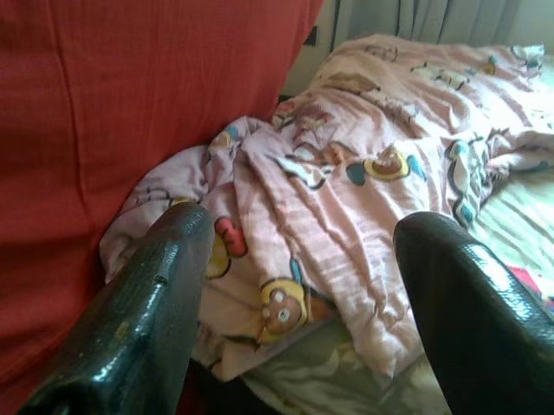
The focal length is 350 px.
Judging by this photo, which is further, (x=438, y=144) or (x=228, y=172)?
(x=438, y=144)

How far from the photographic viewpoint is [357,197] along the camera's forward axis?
0.541m

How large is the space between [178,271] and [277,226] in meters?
0.378

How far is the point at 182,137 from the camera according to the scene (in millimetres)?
544

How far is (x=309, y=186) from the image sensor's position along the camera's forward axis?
51.6 centimetres

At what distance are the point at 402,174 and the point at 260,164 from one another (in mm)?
226

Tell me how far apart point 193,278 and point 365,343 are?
0.376 m

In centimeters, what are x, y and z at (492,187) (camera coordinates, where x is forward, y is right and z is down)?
(64.1, 39.9, -3.9)

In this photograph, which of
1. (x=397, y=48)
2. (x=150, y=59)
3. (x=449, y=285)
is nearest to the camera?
(x=449, y=285)

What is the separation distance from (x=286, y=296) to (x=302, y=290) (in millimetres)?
22

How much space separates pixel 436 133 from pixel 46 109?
2.395 feet

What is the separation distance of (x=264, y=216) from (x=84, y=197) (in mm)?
204

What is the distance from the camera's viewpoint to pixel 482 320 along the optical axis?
0.206ft

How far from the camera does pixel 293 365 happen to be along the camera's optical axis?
1.503 feet

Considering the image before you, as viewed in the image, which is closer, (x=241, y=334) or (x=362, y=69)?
(x=241, y=334)

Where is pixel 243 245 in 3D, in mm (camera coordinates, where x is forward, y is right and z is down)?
(422, -40, 46)

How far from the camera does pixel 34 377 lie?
391 mm

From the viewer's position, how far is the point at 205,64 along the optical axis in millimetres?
463

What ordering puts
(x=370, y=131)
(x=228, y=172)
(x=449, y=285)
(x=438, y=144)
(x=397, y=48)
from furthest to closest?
1. (x=397, y=48)
2. (x=370, y=131)
3. (x=438, y=144)
4. (x=228, y=172)
5. (x=449, y=285)

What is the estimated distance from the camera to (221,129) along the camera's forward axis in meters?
0.663

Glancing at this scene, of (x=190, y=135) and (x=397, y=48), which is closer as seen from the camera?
(x=190, y=135)

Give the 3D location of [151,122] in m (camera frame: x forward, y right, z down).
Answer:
(0.426, -0.152, -0.105)

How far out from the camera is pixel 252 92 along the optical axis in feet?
2.241
